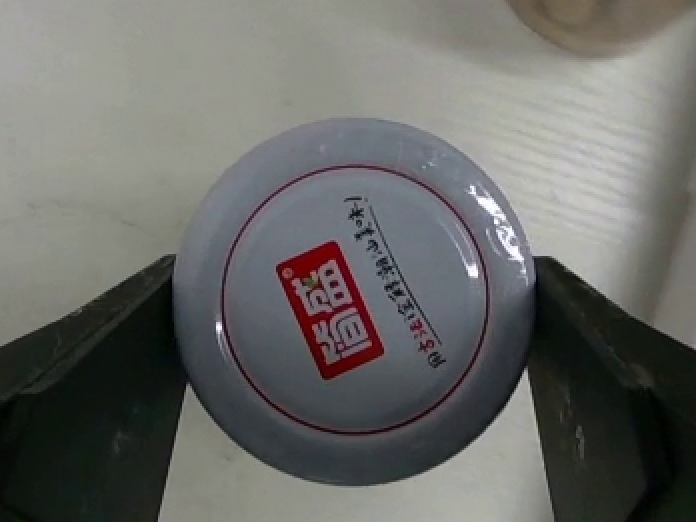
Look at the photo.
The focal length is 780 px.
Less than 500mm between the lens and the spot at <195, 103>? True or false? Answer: True
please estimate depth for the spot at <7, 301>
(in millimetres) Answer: 246mm
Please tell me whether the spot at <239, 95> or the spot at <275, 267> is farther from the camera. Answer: The spot at <239, 95>
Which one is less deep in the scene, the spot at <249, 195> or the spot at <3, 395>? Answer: The spot at <3, 395>
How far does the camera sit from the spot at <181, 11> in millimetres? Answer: 246mm
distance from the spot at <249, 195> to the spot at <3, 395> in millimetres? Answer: 55mm
